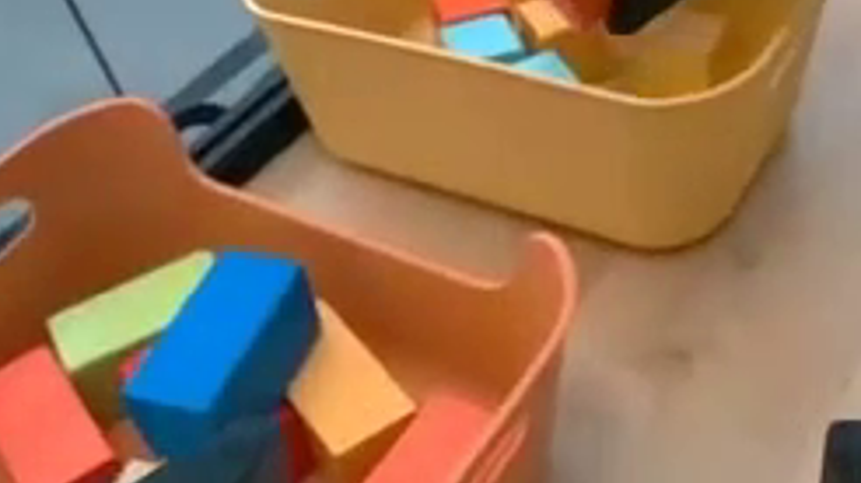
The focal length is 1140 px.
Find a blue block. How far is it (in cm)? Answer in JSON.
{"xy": [218, 369], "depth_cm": 31.6}
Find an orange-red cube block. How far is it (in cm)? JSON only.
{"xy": [57, 453], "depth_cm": 34.4}
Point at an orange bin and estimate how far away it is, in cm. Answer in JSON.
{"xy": [103, 190], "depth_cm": 40.1}
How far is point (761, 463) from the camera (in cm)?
34.4
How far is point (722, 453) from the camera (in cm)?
34.9
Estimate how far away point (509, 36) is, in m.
0.468
